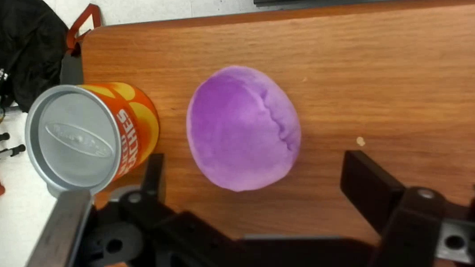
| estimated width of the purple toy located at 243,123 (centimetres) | 6 |
